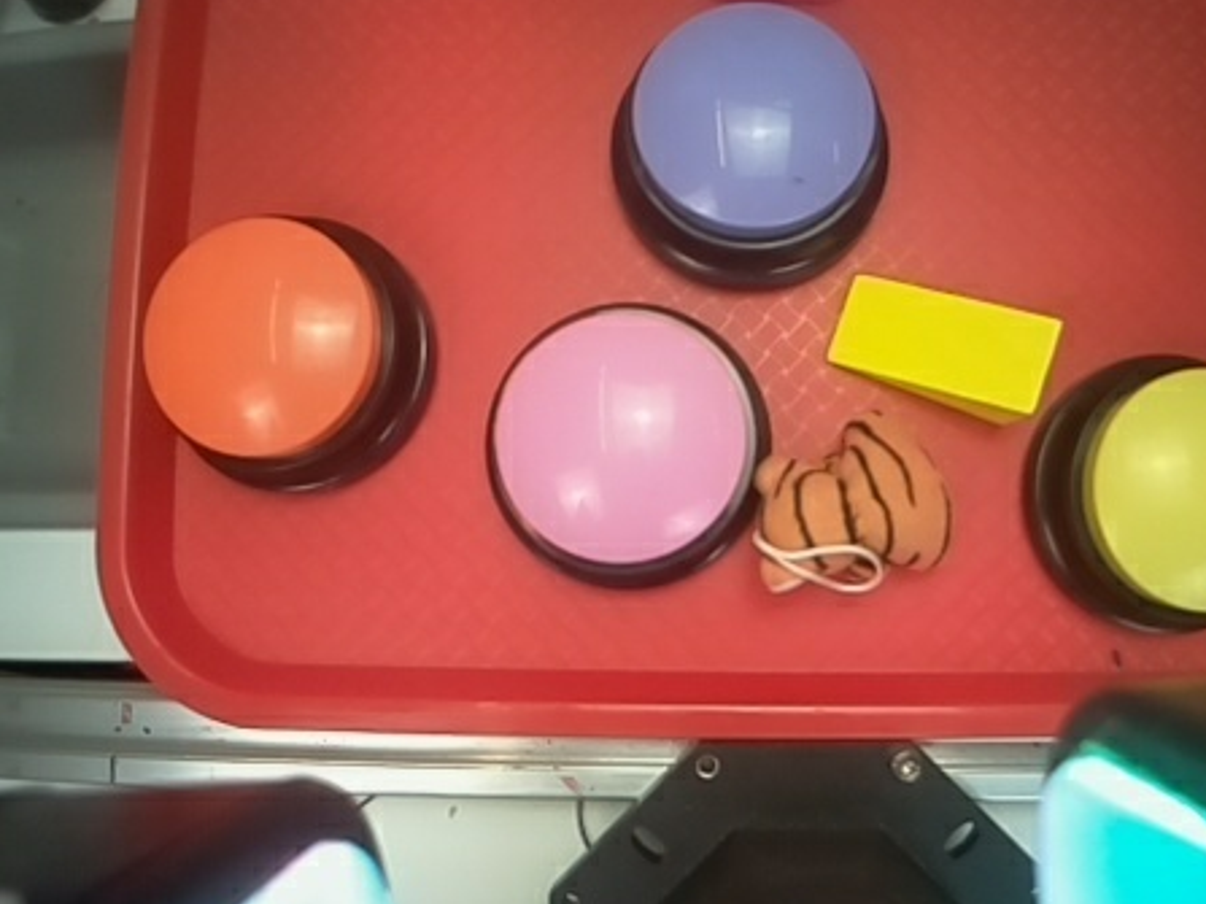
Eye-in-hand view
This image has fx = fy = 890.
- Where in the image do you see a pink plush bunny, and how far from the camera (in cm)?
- I'd need a view that shows the pink plush bunny, and this one doesn't.
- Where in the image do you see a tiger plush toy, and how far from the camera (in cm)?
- (853, 503), 25.9 cm
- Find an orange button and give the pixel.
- (268, 338)
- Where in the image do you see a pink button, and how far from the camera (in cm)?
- (629, 435), 26.1 cm
